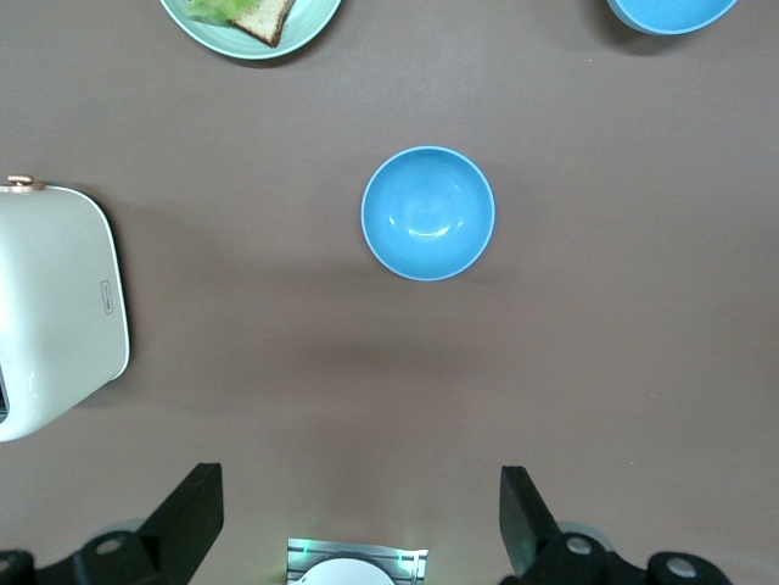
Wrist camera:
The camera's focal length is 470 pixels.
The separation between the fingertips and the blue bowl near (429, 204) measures 39.0 cm.
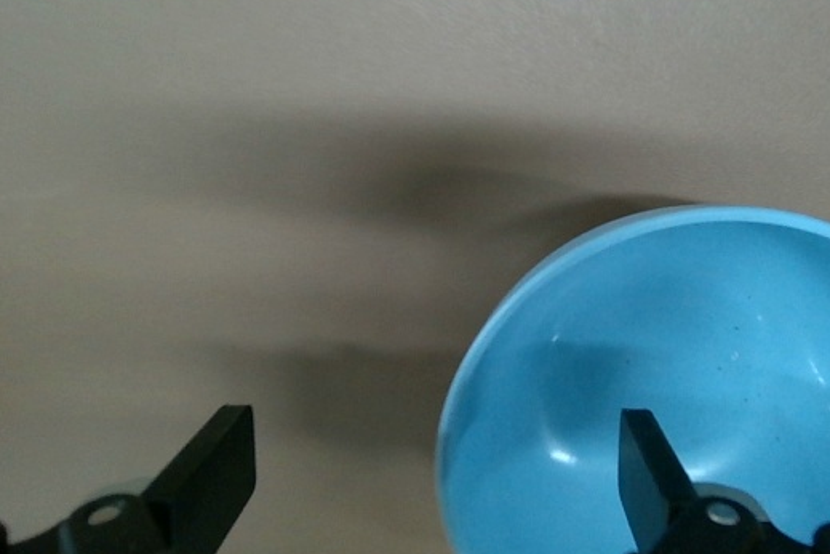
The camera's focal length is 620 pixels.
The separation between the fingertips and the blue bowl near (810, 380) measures 11.1 cm.
